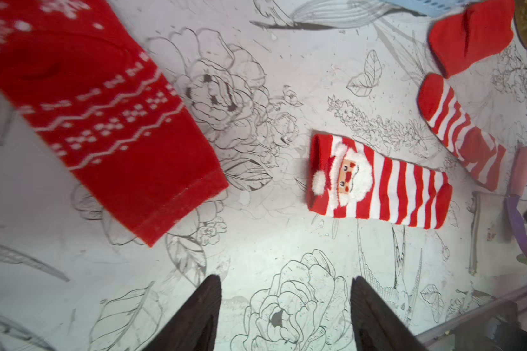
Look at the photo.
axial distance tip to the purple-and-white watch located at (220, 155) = not in frame
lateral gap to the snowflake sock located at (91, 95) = 12.9 centimetres left
